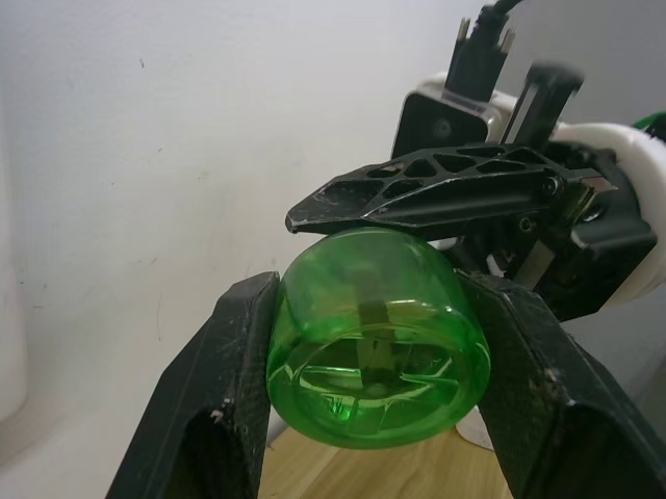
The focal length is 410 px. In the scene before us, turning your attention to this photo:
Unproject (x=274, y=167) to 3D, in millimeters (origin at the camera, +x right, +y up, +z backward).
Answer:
(-38, 53, -271)

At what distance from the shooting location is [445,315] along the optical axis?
0.236 ft

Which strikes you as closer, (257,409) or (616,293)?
(257,409)

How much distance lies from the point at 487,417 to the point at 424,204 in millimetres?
48

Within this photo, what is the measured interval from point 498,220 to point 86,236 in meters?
0.167

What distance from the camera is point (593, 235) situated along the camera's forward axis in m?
0.104

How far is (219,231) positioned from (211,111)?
0.070 meters

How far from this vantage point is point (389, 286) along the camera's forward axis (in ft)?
0.247

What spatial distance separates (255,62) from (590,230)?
0.191 m

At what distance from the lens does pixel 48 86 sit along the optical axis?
0.484 ft

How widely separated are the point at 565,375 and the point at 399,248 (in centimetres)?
3.8

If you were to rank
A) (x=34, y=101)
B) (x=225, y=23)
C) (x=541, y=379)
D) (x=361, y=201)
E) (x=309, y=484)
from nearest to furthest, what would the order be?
(x=541, y=379) → (x=361, y=201) → (x=34, y=101) → (x=225, y=23) → (x=309, y=484)

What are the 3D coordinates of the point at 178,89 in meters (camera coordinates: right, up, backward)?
(-0.073, 0.075, -0.193)

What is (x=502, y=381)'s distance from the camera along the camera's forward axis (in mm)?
73

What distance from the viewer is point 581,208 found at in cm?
10.5

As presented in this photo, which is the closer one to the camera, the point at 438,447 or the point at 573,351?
the point at 573,351

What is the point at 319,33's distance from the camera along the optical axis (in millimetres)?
263

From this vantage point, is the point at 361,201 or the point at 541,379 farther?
the point at 361,201

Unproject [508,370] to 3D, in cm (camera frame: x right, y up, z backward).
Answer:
(3.1, -2.1, -7.1)

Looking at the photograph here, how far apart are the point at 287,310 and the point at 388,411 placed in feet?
0.094

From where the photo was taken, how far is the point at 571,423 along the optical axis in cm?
5.8

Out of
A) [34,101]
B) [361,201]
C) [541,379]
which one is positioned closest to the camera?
[541,379]

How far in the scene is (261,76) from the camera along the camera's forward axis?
23.4 centimetres
